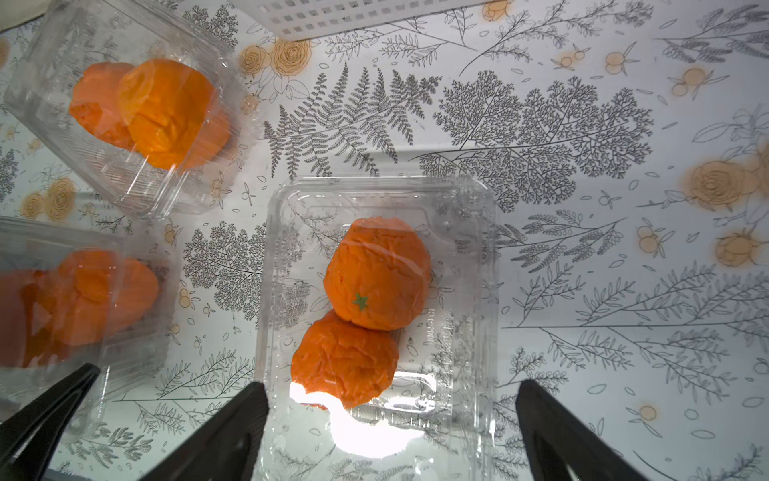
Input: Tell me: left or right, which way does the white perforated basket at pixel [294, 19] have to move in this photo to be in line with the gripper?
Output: right
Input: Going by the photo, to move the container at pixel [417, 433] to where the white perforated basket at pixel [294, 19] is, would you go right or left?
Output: left
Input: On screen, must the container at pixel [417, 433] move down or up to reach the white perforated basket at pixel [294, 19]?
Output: up
